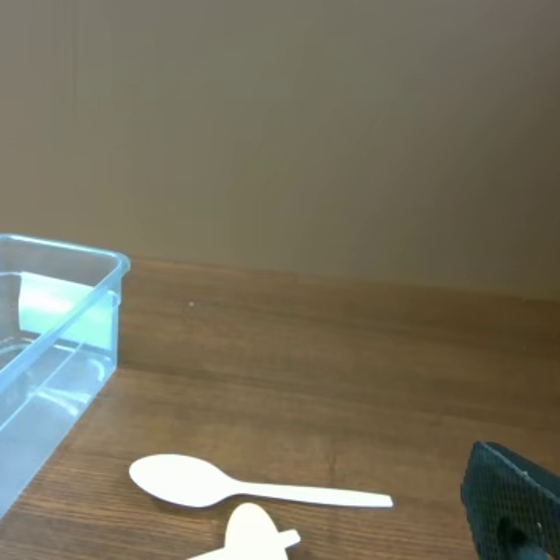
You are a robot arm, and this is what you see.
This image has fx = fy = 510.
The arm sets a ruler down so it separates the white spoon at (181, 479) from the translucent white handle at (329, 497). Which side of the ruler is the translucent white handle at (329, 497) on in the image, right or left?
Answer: Right
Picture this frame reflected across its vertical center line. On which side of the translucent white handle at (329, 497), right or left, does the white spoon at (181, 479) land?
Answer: Right
